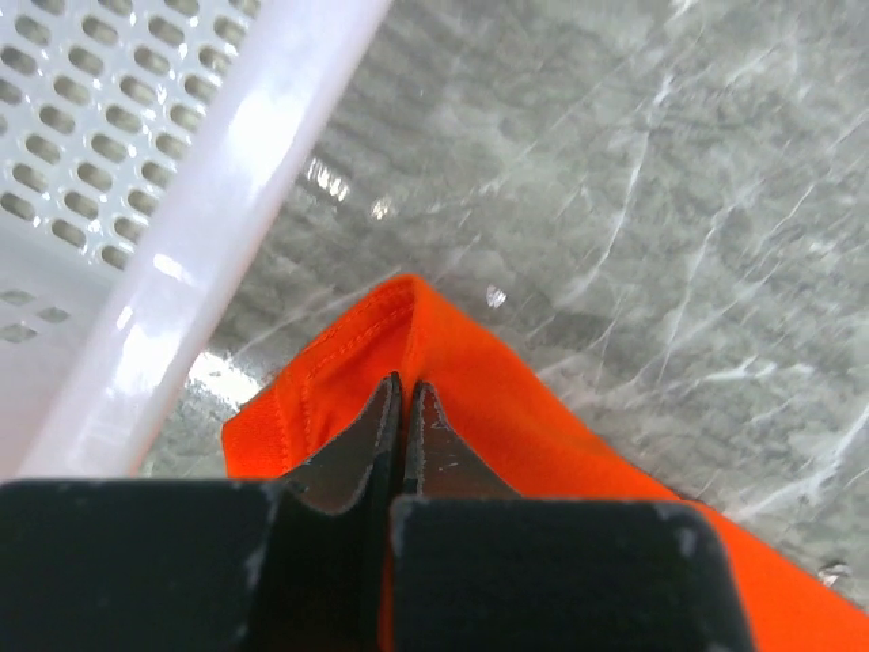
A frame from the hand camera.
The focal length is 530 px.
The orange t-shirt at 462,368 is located 0.026 meters from the end effector's fingertips.
